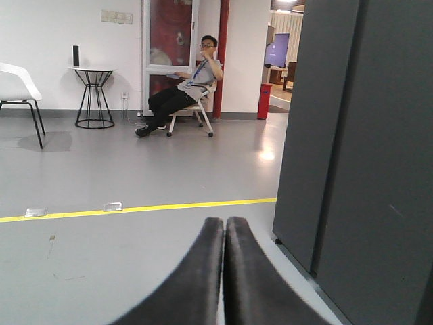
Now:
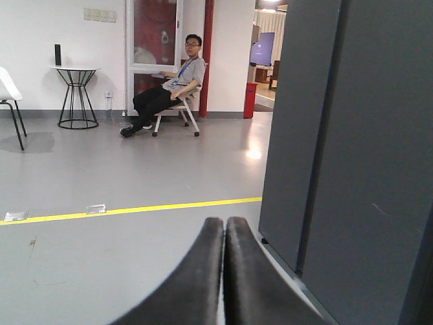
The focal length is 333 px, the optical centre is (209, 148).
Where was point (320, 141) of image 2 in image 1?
[336, 142]
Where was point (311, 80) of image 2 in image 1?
[328, 81]
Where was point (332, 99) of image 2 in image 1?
[349, 100]
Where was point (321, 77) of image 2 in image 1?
[338, 78]
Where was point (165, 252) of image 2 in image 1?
[180, 250]
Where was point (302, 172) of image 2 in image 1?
[318, 173]
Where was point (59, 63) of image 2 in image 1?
[77, 64]
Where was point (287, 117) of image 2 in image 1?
[303, 118]
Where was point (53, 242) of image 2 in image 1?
[71, 238]
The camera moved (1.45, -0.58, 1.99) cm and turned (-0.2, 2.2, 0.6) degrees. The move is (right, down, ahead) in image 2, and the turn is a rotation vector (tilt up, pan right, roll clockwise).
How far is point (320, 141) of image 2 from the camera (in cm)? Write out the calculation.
In image 1: (336, 142)
Lens distortion: small
Without the rotation = (336, 142) rotated by (0.2, -2.2, -0.6) degrees = (321, 140)
Parallax in x = 321 − 320 = 1 px, too small to triangulate
Estimated depth ≈ 136.5 cm
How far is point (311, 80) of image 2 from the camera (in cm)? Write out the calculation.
In image 1: (328, 81)
Lens distortion: small
Without the rotation = (328, 81) rotated by (0.2, -2.2, -0.6) degrees = (313, 79)
Parallax in x = 313 − 311 = 2 px, too small to triangulate
Estimated depth ≈ 139.7 cm
